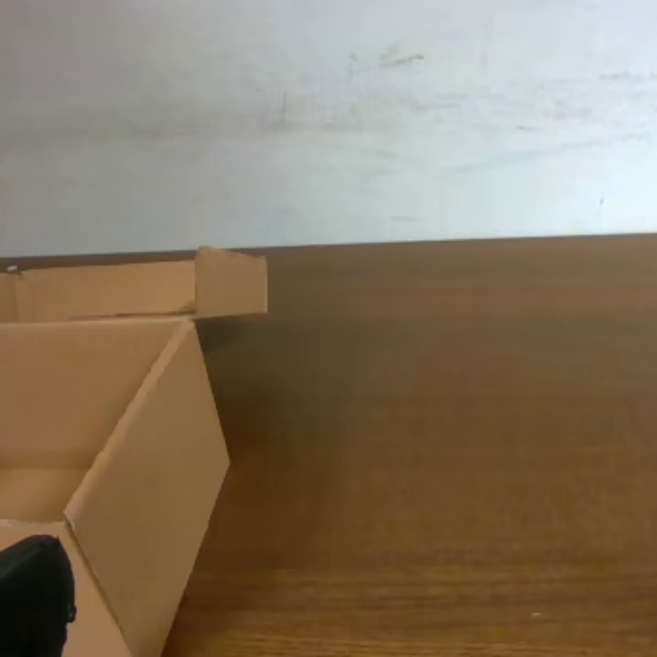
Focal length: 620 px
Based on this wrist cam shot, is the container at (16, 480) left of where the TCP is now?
yes
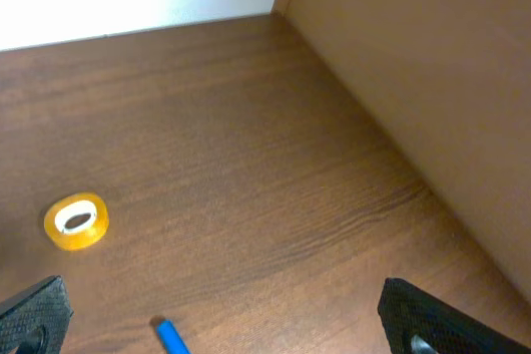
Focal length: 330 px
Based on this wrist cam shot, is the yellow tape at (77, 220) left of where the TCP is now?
yes
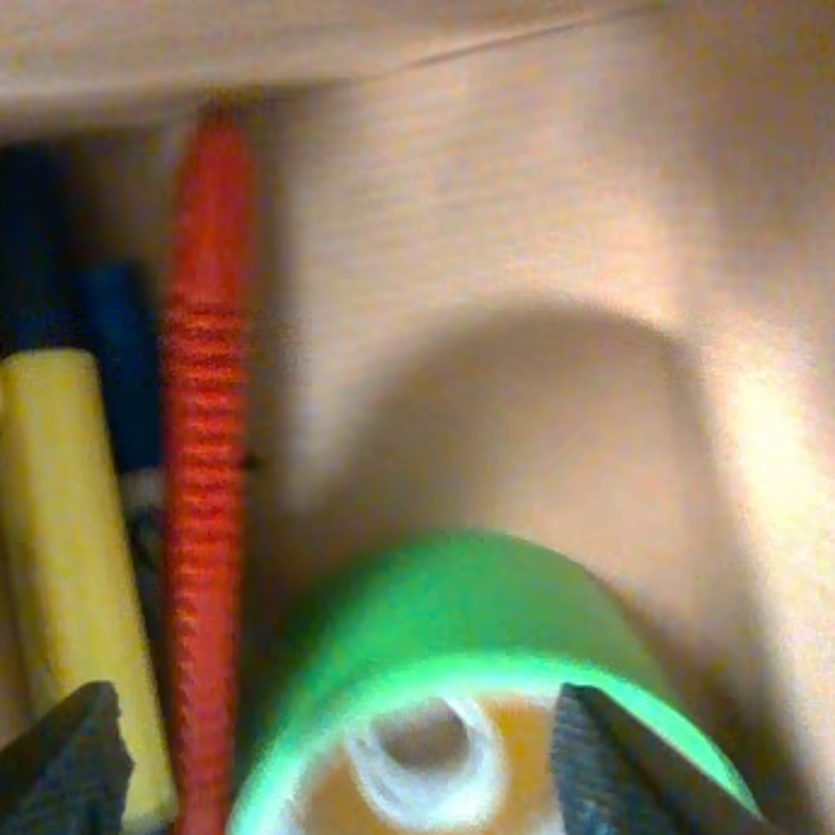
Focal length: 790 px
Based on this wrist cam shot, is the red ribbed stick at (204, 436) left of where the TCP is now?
yes
